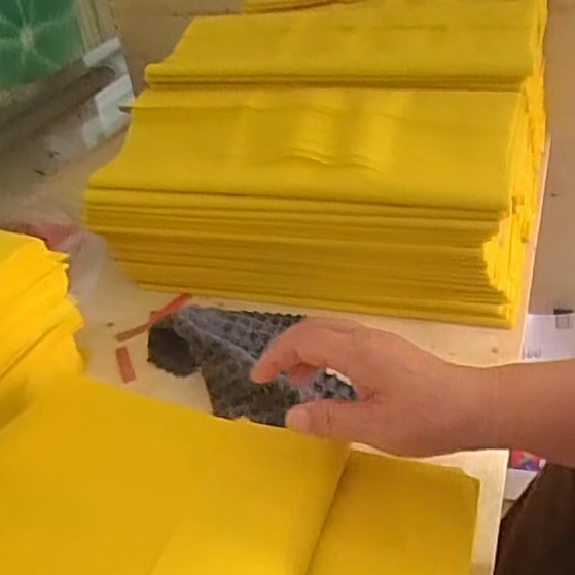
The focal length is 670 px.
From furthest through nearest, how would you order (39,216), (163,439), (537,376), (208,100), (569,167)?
(569,167) → (39,216) → (208,100) → (163,439) → (537,376)

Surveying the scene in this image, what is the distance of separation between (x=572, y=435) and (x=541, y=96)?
0.588m

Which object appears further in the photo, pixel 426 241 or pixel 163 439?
pixel 426 241

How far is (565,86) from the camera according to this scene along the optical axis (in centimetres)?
80.3

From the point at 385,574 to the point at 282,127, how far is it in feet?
1.167

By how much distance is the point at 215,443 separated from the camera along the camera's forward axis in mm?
439

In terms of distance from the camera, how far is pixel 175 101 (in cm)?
63.6

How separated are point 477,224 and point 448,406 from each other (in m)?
0.187

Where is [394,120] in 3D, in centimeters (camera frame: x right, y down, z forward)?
(8.9, -13.9, 54.8)

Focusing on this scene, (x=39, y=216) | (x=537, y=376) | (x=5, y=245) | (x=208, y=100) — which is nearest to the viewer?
(x=537, y=376)

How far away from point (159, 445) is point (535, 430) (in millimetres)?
232

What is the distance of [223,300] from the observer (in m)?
0.656

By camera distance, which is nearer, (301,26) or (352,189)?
(352,189)

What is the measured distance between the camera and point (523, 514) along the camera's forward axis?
603 millimetres

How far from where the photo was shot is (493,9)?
656 millimetres

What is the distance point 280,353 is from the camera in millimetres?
392

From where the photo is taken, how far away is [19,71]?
864mm

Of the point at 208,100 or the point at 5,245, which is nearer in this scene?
the point at 5,245

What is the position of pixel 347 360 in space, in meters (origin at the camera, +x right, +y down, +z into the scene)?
(0.034, 0.040, 0.376)

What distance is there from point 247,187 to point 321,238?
7.3 cm

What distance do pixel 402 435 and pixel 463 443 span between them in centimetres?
3.3

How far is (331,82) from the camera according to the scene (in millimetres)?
593

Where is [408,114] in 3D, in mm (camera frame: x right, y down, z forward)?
(103, -146, 554)
